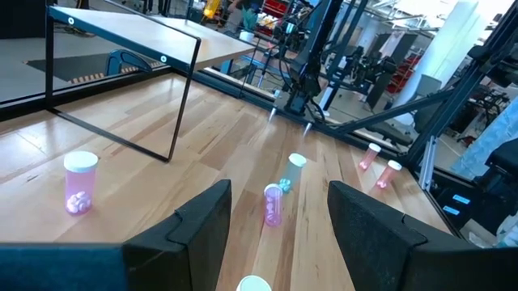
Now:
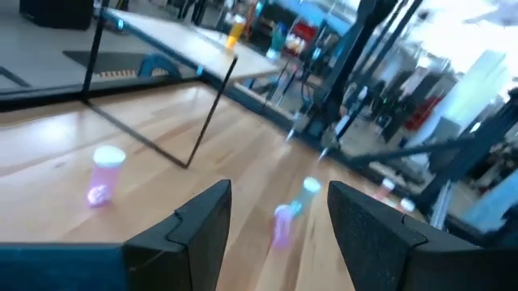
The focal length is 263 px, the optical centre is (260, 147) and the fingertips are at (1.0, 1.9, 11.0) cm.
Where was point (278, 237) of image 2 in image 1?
[269, 216]
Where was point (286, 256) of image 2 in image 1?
[280, 233]
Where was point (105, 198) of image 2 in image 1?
[86, 204]
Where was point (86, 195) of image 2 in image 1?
[65, 204]
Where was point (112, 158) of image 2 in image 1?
[84, 163]
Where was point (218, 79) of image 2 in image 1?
[185, 66]
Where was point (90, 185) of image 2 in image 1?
[66, 193]
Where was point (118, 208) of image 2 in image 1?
[102, 213]
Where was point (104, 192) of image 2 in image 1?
[84, 199]
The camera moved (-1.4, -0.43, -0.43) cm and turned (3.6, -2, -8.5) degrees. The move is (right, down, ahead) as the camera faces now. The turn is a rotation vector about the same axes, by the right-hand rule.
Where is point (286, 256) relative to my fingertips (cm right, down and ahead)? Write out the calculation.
Same point in image 1: (280, 233)
Lens distortion: small
Without the rotation = (280, 233) rotated by (-3.6, 2, 8.5) degrees = (275, 255)
Disparity in x = 275 - 286 = -11 px
Pixels from centre = 275 - 260 = 15 px
Depth = (focal length * move right - pixels from centre * move ahead) / disparity = (263 * (-1.4) - 15 * (-0.43)) / (-11) = (-368.2 - (-6.45)) / (-11) = -361.75 / (-11) = 32.9 cm
Right of the camera = (x - centre x) * depth / focal length = (286 - 260) * 32.9 / 263 = 3.3 cm
Down from the camera = (y - centre y) * depth / focal length = (256 - 147) * 32.9 / 263 = 13.6 cm
From the fingertips = (right, down, depth) - fingertips = (3.3, 13.6, 32.9) - (1.0, 1.9, 11.0) = (2.3, 11.7, 21.9) cm
Between the fingers? no
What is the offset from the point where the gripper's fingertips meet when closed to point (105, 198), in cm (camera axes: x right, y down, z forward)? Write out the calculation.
Same point in image 1: (86, 204)
Lens distortion: small
Without the rotation = (86, 204) rotated by (-3.6, 2, 8.5) degrees = (89, 194)
Disparity in x = 89 - 105 = -16 px
Pixels from centre = 89 - 260 = -171 px
Depth = (focal length * move right - pixels from centre * move ahead) / disparity = (263 * (-1.4) - (-171) * (-0.43)) / (-16) = (-368.2 - 73.53) / (-16) = -441.73 / (-16) = 27.6 cm
Right of the camera = (x - centre x) * depth / focal length = (105 - 260) * 27.6 / 263 = -16.3 cm
Down from the camera = (y - centre y) * depth / focal length = (198 - 147) * 27.6 / 263 = 5.4 cm
From the fingertips = (right, down, depth) - fingertips = (-16.3, 5.4, 27.6) - (1.0, 1.9, 11.0) = (-17.3, 3.5, 16.6) cm
Between the fingers? no
